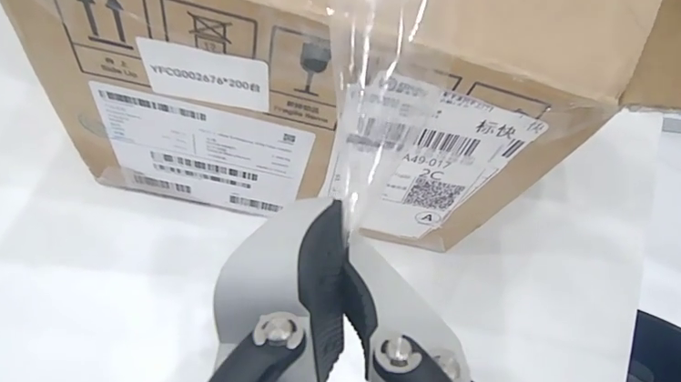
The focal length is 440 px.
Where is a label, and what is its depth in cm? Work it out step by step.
Position in the image: (188, 151)
Endpoints: (106, 132), (301, 178)
Apparent size = √((301 - 106)² + (178 - 132)²) = 200 px
Physical size ≈ 10.3 cm
Depth = focal length × physical size / apparent size = 440 × 10.3 / 200 = 22.7 cm
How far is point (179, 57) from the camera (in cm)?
16.8
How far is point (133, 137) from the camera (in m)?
0.220
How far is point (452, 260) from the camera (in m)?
0.310
